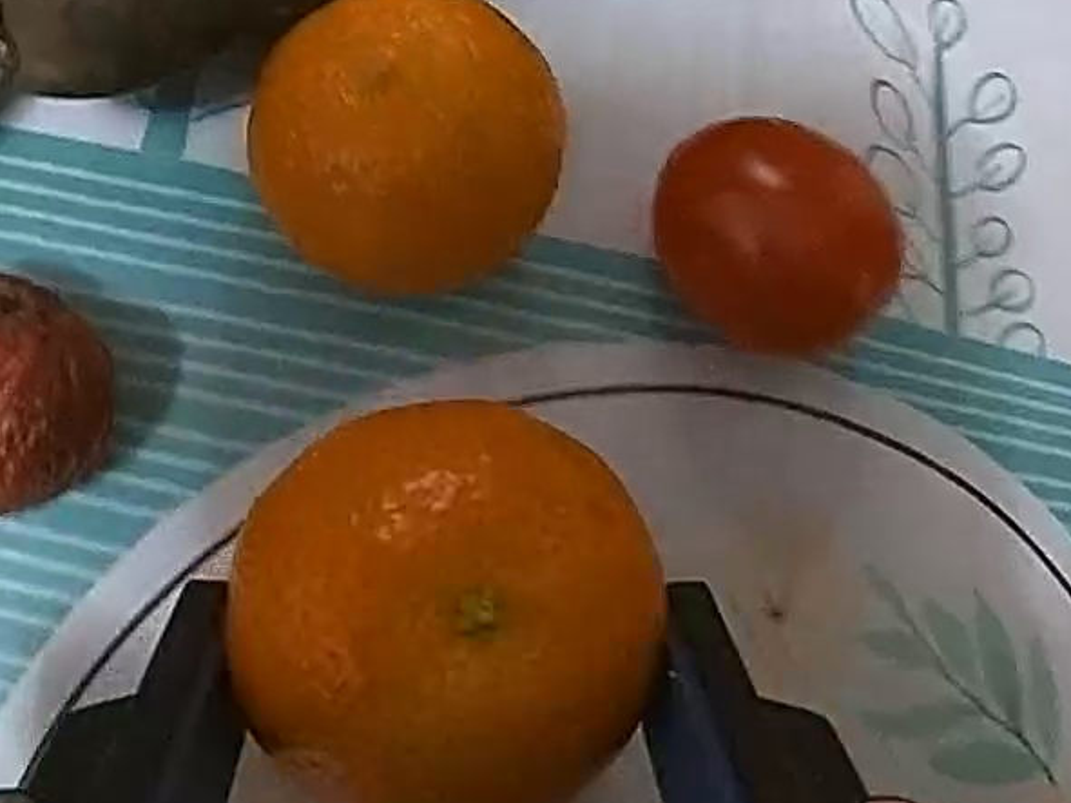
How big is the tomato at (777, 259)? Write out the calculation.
True span: about 3.2 cm
Opposite edges: (777, 118), (777, 354)
Span in the image = 354 - 118 = 236 px
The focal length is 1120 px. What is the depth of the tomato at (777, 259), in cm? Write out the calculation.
Distance = focal length * true span / span in the image = 1120 * 3.2 / 236 = 15.2 cm
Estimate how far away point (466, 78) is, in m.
0.129
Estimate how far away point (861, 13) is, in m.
0.187
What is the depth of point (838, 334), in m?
0.147
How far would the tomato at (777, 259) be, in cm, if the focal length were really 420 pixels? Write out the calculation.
Distance = focal length * true span / span in the image = 420 * 3.2 / 236 = 5.7 cm
